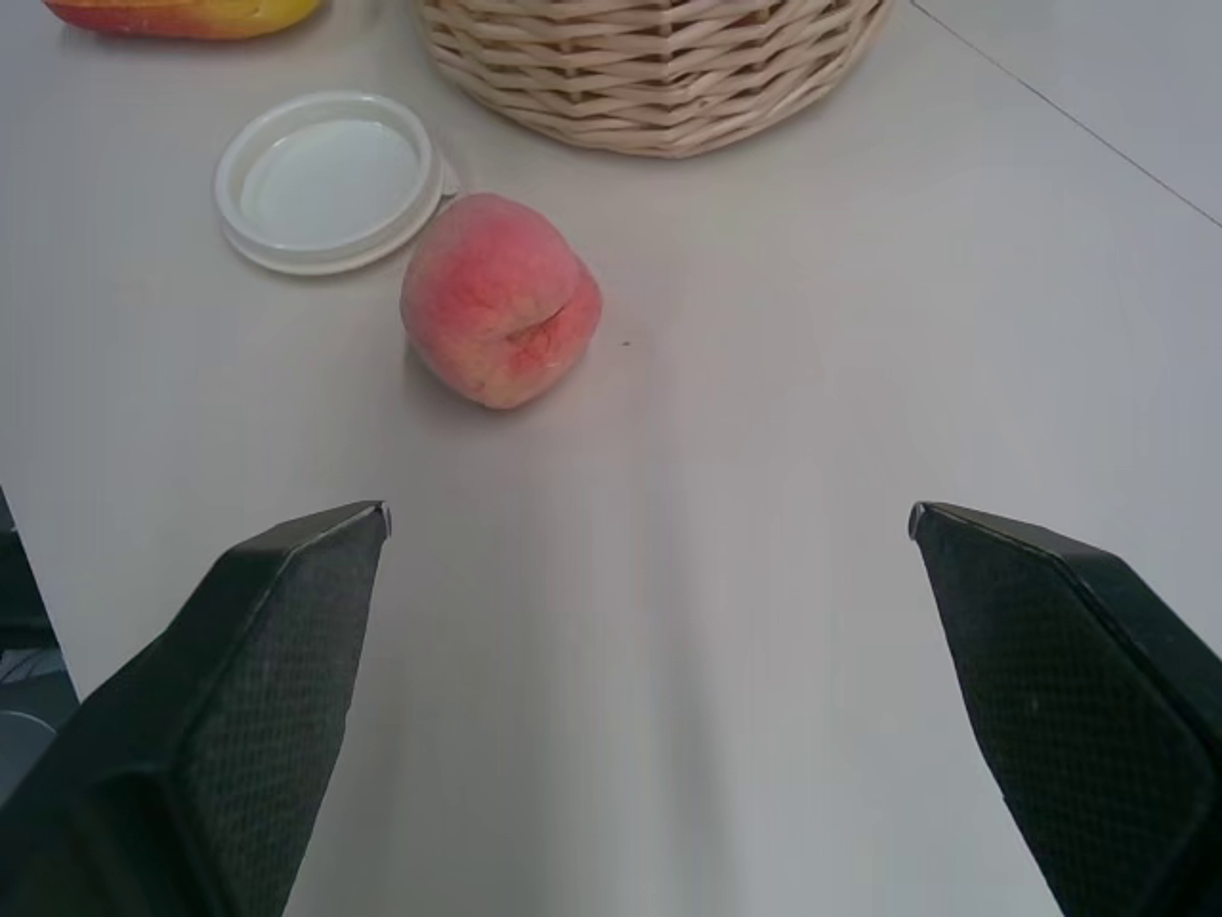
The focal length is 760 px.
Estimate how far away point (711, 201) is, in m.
0.279
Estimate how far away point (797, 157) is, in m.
0.286
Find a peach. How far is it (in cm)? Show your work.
Location: (503, 306)
Endpoints: (425, 231), (566, 371)
Span in the image = √((566 - 425)² + (371 - 231)²) = 199 px
Real span ≈ 5.7 cm
Depth = focal length · real span / span in the image = 760 · 5.7 / 199 = 21.8 cm
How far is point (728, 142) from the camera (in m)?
0.280
